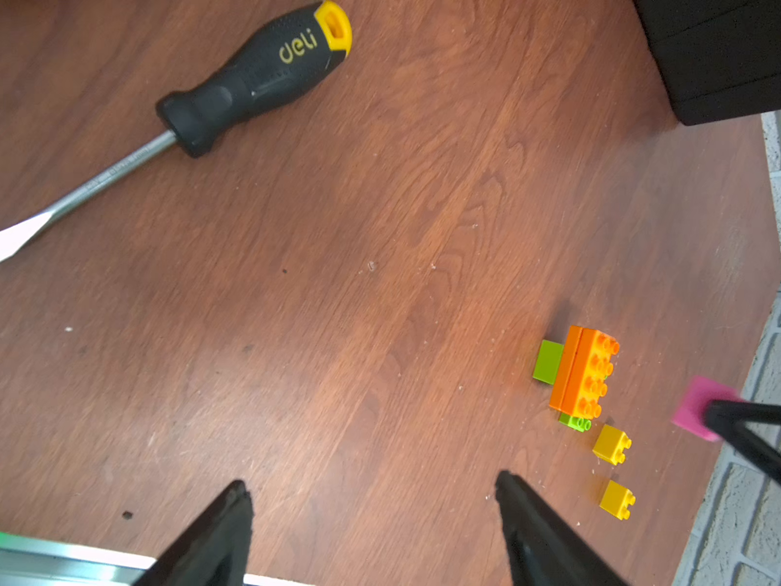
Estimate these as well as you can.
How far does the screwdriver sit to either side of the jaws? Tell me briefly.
0.034 m left, approximately.
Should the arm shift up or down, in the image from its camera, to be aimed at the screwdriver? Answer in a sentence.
Go up.
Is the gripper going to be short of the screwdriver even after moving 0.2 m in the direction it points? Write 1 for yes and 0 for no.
0
